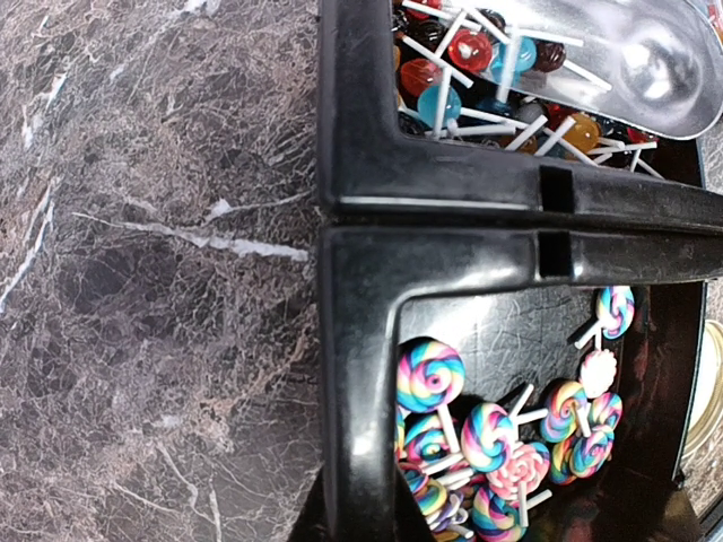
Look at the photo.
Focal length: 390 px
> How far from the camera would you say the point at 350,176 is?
46 millimetres
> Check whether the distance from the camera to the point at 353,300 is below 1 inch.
nope
